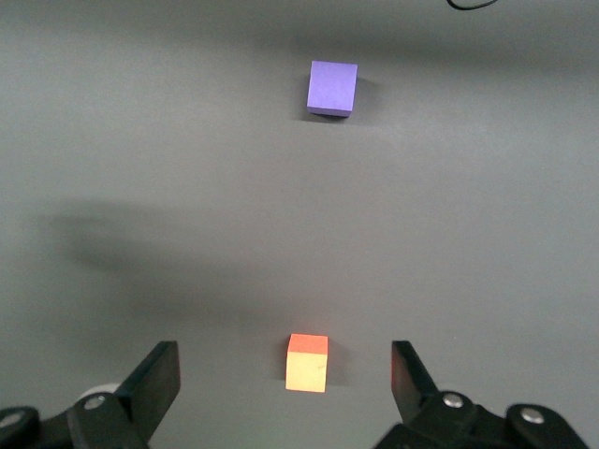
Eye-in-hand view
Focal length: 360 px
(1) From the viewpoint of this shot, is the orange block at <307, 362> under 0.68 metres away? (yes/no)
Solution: Yes.
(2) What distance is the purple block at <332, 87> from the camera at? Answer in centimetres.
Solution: 48.0 centimetres.
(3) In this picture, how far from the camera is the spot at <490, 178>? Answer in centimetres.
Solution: 54.0 centimetres.
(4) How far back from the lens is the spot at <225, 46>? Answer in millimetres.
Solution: 538 millimetres.
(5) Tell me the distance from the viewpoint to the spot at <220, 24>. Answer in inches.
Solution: 21.0 inches.
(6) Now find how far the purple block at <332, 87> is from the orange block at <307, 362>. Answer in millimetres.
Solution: 395 millimetres.
